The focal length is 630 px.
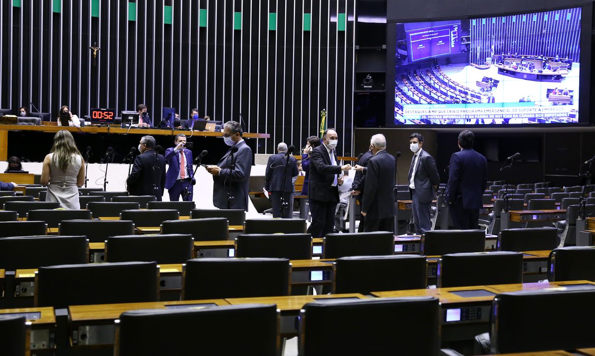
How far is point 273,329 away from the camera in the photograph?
192 cm

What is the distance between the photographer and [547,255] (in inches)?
146

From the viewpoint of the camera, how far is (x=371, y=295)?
8.30 feet

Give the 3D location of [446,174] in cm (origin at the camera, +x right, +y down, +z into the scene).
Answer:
(468, -12, 1975)

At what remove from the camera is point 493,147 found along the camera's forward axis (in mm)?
18938

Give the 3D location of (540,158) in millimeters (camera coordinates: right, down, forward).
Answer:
(7119, -573, 18438)

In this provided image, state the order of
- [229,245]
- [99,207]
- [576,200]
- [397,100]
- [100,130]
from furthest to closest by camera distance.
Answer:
[397,100] > [100,130] > [576,200] > [99,207] > [229,245]

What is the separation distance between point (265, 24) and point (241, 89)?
1.95 meters

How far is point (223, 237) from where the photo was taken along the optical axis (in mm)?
4426

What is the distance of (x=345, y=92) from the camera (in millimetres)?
18406

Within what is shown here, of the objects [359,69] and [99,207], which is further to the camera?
[359,69]

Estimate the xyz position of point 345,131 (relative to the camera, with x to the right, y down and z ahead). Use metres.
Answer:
(1.39, -1.35, 18.45)

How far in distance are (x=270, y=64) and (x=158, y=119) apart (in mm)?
3538

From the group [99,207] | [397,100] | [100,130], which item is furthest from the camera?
[397,100]

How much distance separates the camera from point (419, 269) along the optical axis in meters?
3.01

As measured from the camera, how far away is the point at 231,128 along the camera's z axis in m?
6.30

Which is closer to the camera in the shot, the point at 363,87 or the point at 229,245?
the point at 229,245

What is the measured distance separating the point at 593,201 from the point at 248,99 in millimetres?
11110

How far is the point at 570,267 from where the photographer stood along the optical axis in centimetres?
321

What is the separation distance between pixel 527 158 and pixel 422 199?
41.2 ft

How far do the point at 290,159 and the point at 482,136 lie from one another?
1170 centimetres

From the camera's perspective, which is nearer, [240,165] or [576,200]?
[240,165]

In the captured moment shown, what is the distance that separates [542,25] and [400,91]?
394cm
